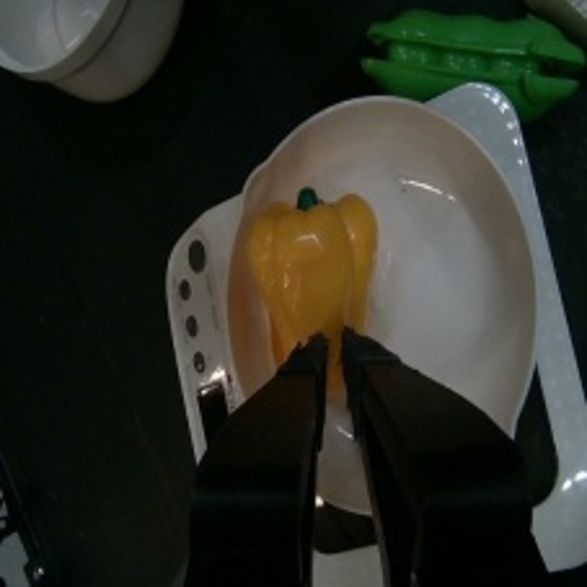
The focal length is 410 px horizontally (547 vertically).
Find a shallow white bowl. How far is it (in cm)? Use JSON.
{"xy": [461, 285], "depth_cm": 16.1}
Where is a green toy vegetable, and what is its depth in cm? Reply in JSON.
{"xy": [474, 53], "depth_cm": 17.0}
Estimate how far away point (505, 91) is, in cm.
16.8
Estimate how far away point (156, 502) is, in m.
0.240
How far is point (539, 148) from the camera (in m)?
0.188
